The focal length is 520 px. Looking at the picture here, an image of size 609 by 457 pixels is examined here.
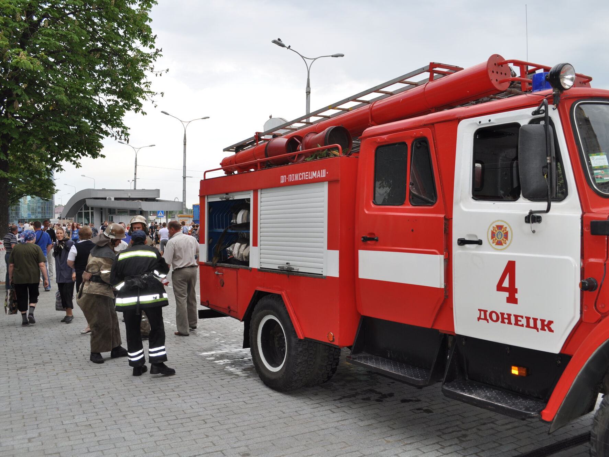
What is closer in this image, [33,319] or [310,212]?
[310,212]

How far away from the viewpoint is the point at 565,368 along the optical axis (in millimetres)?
3245

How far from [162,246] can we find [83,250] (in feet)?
43.3

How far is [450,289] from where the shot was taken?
12.8ft

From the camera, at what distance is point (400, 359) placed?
14.7 ft

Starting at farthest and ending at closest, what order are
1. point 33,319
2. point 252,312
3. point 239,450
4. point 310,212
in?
point 33,319, point 252,312, point 310,212, point 239,450

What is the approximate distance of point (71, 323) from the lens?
9.79m

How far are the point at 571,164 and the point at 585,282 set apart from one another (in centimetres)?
75

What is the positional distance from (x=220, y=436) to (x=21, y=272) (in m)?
6.68

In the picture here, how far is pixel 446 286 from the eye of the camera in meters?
3.94

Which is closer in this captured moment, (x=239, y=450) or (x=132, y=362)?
(x=239, y=450)

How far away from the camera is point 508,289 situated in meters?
3.54

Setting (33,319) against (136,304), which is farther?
(33,319)

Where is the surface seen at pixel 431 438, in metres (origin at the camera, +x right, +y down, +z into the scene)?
(1.08, 1.77, 4.36)

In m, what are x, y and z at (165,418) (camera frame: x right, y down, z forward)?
(-1.30, 1.78, 4.86)

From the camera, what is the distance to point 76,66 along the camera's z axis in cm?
1515

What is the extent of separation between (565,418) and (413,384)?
117cm

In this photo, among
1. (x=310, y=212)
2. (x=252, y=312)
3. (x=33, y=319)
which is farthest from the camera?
(x=33, y=319)

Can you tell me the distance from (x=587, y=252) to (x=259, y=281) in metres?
3.66

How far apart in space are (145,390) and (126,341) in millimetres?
2757

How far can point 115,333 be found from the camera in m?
7.19

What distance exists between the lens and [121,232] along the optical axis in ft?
23.5

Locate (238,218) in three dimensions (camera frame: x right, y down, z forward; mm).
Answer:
(-854, -131, 6714)
